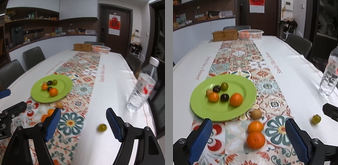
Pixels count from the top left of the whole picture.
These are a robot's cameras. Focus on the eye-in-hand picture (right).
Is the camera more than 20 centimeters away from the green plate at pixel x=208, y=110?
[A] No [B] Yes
[B]
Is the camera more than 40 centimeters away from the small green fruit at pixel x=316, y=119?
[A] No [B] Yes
[A]
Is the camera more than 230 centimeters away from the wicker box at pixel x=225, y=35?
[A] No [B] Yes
[A]
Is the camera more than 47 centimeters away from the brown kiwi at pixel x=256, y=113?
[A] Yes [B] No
[B]
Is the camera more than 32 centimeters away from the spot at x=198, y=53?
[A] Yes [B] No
[A]
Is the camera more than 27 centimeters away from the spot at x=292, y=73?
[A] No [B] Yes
[B]
